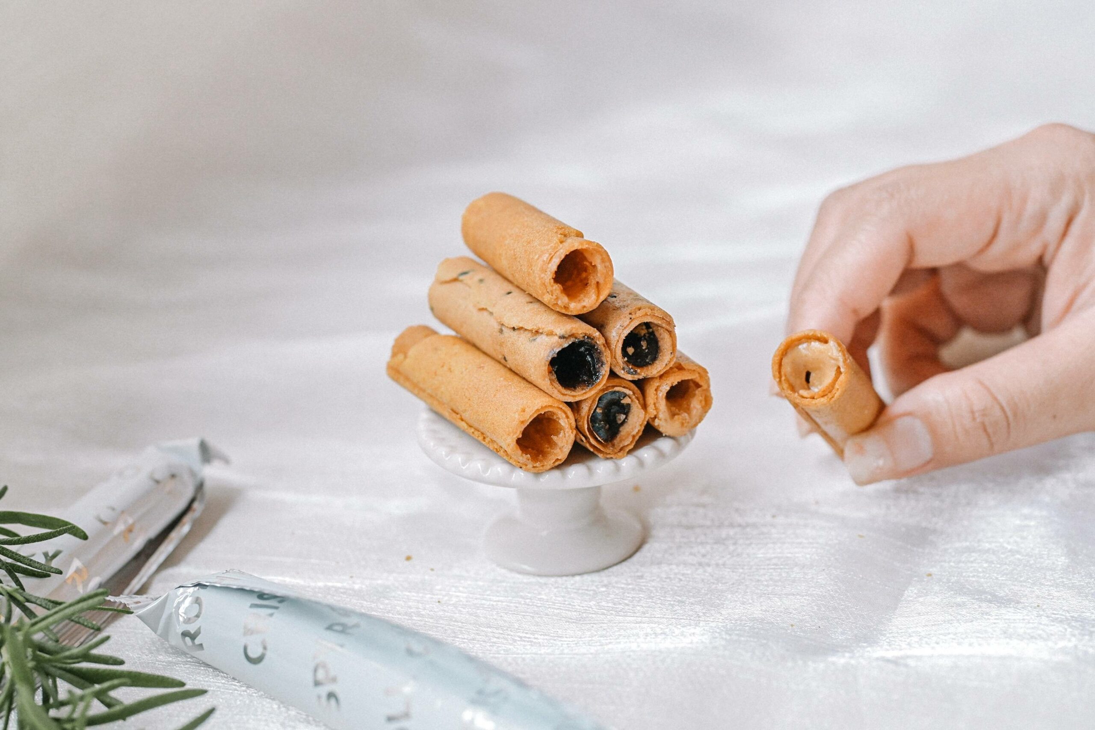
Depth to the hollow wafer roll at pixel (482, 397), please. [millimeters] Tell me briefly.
414 mm.
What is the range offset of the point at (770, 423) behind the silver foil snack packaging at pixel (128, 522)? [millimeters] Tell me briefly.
by 69 mm
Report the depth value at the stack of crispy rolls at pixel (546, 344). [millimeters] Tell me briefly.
I'd say 400 mm.
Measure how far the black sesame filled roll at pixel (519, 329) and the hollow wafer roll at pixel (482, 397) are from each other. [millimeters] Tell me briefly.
Approximately 20 mm.
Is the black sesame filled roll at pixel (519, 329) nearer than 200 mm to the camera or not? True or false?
false
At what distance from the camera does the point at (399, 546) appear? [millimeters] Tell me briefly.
About 453 mm.
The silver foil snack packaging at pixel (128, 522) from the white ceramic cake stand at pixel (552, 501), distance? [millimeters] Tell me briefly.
My estimate is 113 mm.
